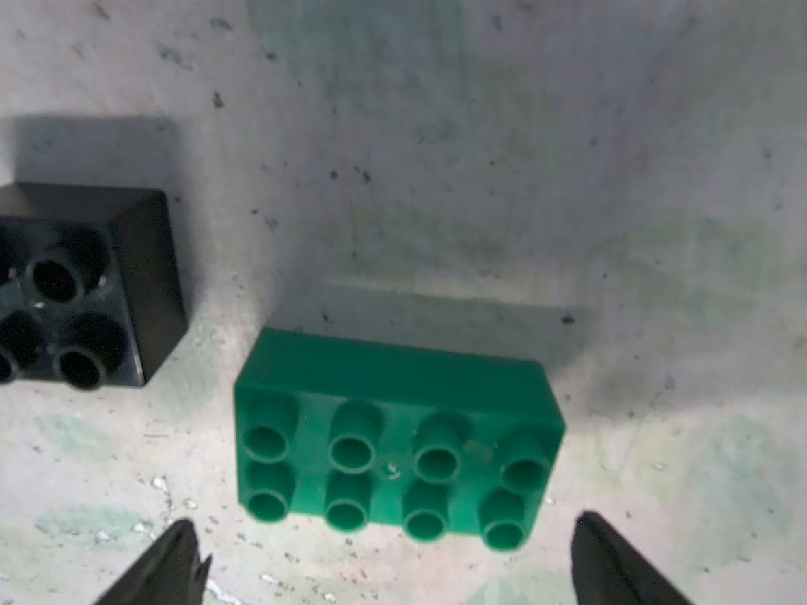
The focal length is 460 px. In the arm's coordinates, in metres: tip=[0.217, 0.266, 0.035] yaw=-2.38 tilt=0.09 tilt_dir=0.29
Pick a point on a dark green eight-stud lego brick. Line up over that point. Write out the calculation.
Dark green eight-stud lego brick: at (395, 443)
Going straight down, the gripper lands at: (380, 517)
Error right in the picture: about 0.002 m
Error up in the picture: about 0.018 m
Picture right, in the arm's axes = (cos(yaw), sin(yaw)) = (cos(-2.38), sin(-2.38)) = (-0.724, -0.690)
Picture up, in the arm's axes = (-sin(yaw), cos(yaw)) = (0.690, -0.724)
Move = error right * picture right + error up * picture up = 0.002 * (-0.724, -0.690) + 0.018 * (0.690, -0.724) = (0.011, -0.014) m
New position = tip + move = (0.217, 0.266) + (0.011, -0.014) = (0.228, 0.252) m
Distance to move = sqrt(0.011^2 + (-0.014)^2) = 0.018 m
Lined up before the move (within 0.02 m)? 0.018 < 0.02, so yes
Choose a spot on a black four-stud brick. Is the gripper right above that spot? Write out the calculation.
Black four-stud brick: at (53, 285)
Going straight down, the gripper lands at: (380, 517)
Error right in the picture: about -0.058 m
Error up in the picture: about 0.050 m
Picture right, in the arm's axes = (cos(yaw), sin(yaw)) = (cos(-2.38), sin(-2.38)) = (-0.724, -0.690)
Picture up, in the arm's axes = (-sin(yaw), cos(yaw)) = (0.690, -0.724)
Move = error right * picture right + error up * picture up = -0.058 * (-0.724, -0.690) + 0.050 * (0.690, -0.724) = (0.076, 0.004) m
New position = tip + move = (0.217, 0.266) + (0.076, 0.004) = (0.293, 0.270) m
Distance to move = sqrt(0.076^2 + 0.004^2) = 0.076 m
Lined up (within 0.02 m)? 0.076 >= 0.02, so no
